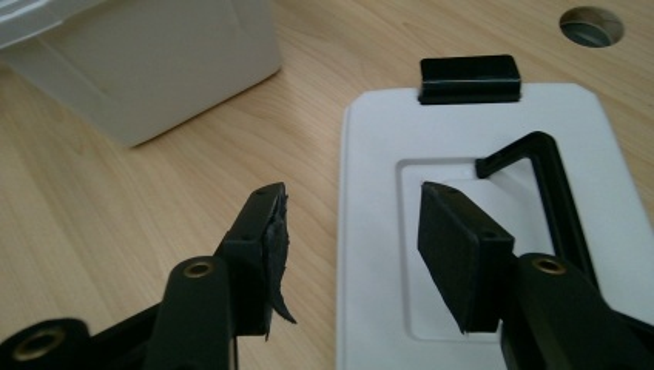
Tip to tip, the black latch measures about 6.5cm.
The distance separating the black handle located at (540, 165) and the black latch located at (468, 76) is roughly 10.4cm.
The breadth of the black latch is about 3.3cm.
